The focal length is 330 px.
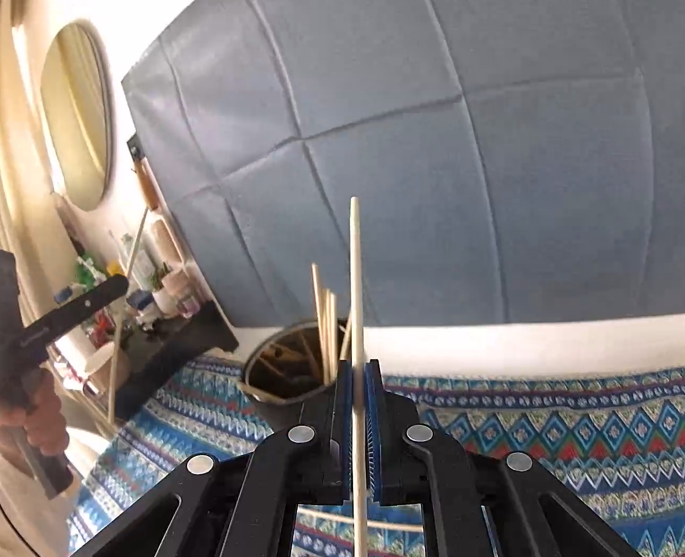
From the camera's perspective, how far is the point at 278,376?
30.1 cm

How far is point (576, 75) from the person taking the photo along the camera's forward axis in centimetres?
21.7

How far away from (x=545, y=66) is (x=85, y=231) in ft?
4.20

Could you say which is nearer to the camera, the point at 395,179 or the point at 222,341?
the point at 395,179

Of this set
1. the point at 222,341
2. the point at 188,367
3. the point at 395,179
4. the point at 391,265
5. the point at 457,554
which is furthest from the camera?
the point at 222,341

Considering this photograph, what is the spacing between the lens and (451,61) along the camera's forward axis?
27.4cm

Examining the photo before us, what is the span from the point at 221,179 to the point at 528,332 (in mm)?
529

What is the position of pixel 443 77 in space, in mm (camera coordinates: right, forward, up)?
(105, 287, 215)

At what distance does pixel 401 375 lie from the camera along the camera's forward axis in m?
0.43

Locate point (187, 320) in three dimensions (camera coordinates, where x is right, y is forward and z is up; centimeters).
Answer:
(-34.5, 66.4, -9.1)

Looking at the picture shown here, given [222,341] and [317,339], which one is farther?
[222,341]

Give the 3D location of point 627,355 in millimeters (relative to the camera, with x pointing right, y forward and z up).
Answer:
(370, 293, -96)

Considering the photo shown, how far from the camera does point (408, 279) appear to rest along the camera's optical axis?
1.474 feet

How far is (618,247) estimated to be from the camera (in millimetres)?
283

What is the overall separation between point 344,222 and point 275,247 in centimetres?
14.3

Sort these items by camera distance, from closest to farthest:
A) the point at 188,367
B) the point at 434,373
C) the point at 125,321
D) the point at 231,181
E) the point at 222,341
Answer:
the point at 434,373 < the point at 231,181 < the point at 188,367 < the point at 222,341 < the point at 125,321

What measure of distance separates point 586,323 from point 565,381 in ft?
0.34

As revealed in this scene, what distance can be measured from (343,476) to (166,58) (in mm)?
630

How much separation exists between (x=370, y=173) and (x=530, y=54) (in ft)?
0.79

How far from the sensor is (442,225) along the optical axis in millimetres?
382

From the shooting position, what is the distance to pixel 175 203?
1.938 feet

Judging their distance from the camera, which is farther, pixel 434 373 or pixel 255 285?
pixel 255 285

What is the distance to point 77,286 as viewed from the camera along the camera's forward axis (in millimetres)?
838
